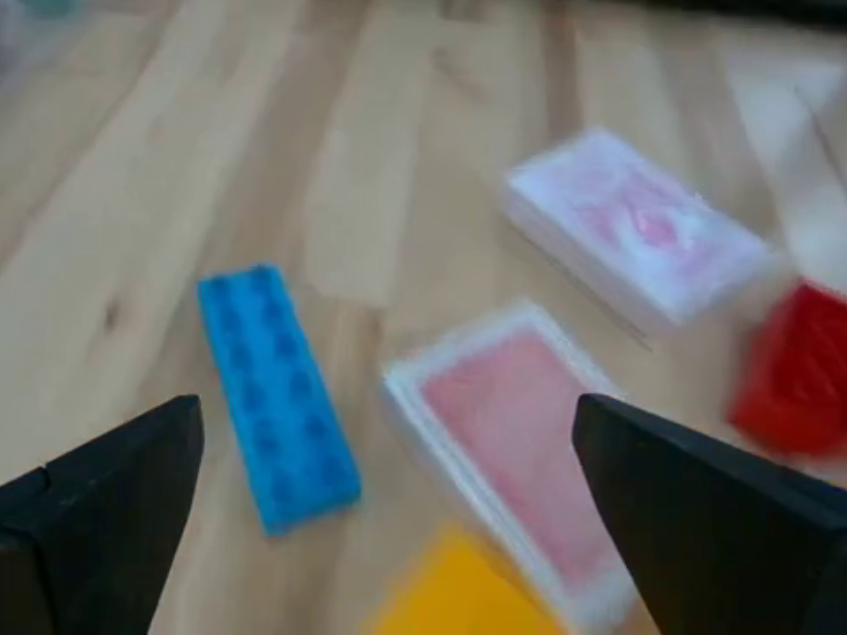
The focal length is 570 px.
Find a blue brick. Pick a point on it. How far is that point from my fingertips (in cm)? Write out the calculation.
Where the fingertips would meet: at (398, 422), depth ≈ 11.0 cm
Blue brick: at (277, 397), depth ≈ 18.9 cm
Ahead = object depth - fingertip depth = 18.9 - 11.0 = 7.9 cm
Right of the fingertips ≈ -3.3 cm
Down from the fingertips ≈ 0.6 cm
Distance = sqrt(ahead^2 + right^2 + down^2) = sqrt(7.9^2 + (-3.3)^2 + 0.6^2) = 8.6 cm
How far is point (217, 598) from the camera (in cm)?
16.3
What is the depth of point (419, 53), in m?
0.337
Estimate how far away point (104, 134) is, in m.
0.281
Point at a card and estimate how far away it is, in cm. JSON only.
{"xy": [519, 440], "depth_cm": 18.4}
